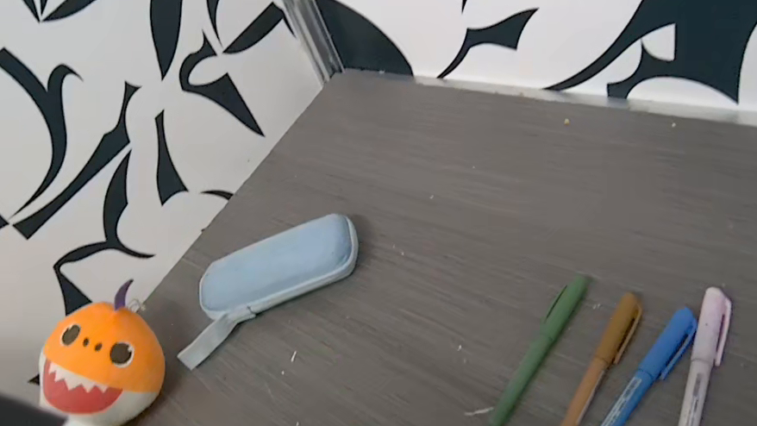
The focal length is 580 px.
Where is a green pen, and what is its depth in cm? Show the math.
Position in the image: (574, 290)
Opposite edges: (490, 425), (583, 275)
Apparent size = √((583 - 490)² + (425 - 275)²) = 176 px
Real size ≈ 14.1 cm
Distance = focal length × real size / apparent size = 580 × 14.1 / 176 = 46.5 cm
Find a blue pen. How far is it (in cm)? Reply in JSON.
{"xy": [672, 343], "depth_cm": 41.8}
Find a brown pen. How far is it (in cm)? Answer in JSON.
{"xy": [626, 318], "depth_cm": 44.3}
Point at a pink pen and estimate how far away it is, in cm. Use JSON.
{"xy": [718, 308], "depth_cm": 41.9}
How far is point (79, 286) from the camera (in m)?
0.728
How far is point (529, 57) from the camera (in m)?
0.662
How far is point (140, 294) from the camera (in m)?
0.769
